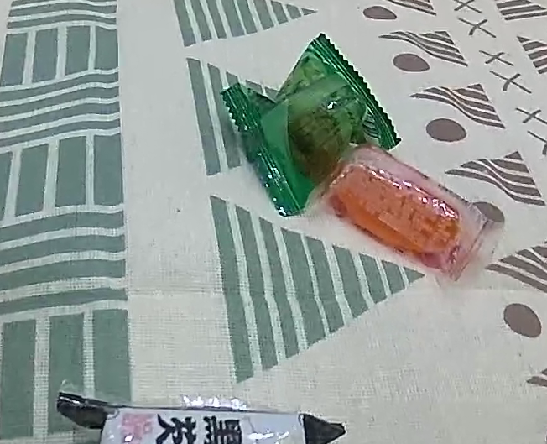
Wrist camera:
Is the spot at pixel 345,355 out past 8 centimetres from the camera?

yes

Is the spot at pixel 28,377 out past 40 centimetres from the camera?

no

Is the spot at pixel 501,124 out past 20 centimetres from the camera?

yes

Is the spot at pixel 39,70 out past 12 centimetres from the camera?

yes

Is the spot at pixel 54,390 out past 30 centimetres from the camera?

no

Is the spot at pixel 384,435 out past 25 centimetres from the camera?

no

